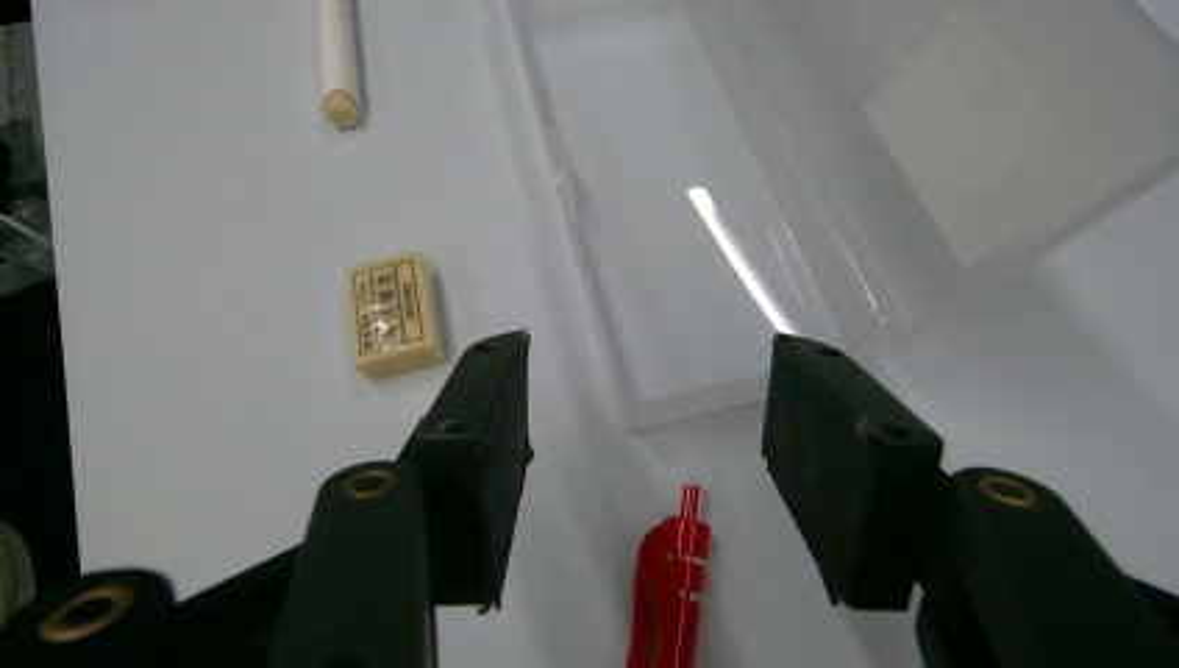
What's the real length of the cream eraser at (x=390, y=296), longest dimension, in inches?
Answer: Roughly 1.3 in
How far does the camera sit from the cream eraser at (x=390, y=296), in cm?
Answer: Roughly 17.0 cm
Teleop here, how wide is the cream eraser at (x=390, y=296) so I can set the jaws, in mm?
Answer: Roughly 23 mm
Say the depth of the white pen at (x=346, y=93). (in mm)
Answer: Roughly 212 mm
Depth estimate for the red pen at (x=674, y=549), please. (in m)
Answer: Roughly 0.142 m
